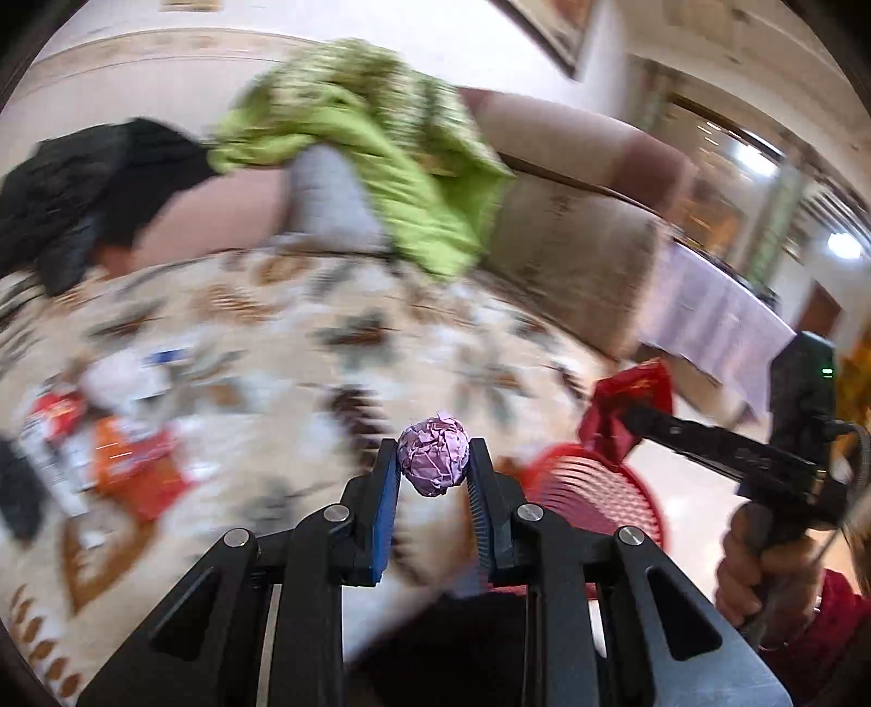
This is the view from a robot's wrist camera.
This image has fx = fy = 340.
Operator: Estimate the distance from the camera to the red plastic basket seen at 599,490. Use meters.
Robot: Approximately 0.384 m
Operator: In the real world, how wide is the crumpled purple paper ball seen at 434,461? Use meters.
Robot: Approximately 0.025 m
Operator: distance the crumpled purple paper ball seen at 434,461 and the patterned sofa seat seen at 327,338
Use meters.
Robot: Approximately 0.364 m
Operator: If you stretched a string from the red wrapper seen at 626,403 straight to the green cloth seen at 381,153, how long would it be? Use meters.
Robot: Approximately 0.742 m
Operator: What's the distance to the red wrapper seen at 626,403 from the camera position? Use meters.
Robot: Approximately 0.193 m
